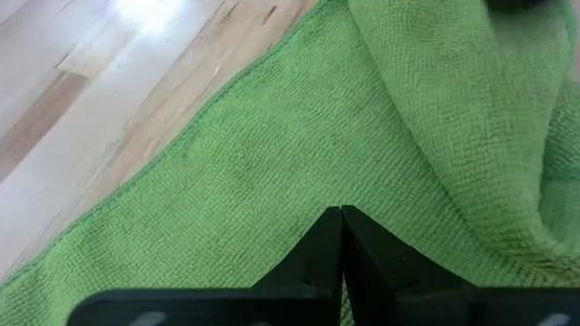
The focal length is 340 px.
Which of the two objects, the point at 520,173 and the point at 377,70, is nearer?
the point at 520,173

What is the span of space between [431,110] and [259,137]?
7.0cm

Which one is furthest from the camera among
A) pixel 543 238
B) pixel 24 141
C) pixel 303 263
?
pixel 24 141

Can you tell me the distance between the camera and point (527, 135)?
0.103m

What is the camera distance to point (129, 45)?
212 millimetres

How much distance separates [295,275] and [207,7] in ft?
0.654

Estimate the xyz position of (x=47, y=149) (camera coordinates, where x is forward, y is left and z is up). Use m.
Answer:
(0.180, 0.125, 0.007)

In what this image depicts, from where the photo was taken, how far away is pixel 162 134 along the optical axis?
0.166 m

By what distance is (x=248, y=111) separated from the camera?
0.512 ft

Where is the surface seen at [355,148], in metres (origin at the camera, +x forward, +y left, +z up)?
(0.133, -0.026, 0.006)

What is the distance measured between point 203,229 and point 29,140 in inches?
4.95

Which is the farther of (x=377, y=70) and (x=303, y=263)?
(x=377, y=70)

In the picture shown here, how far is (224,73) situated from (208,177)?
0.063 meters

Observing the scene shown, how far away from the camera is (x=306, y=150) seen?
0.138 metres

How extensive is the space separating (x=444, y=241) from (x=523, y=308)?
8.0cm

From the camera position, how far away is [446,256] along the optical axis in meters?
0.106

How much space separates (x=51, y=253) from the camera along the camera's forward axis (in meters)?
0.142

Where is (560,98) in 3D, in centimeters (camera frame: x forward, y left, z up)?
(11.9, -10.0, 2.4)

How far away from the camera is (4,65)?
233 mm

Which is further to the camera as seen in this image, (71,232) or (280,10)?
(280,10)

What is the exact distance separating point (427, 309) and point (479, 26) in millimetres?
115

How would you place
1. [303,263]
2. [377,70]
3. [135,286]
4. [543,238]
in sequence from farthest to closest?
[377,70], [135,286], [543,238], [303,263]

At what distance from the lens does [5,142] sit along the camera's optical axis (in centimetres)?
19.1
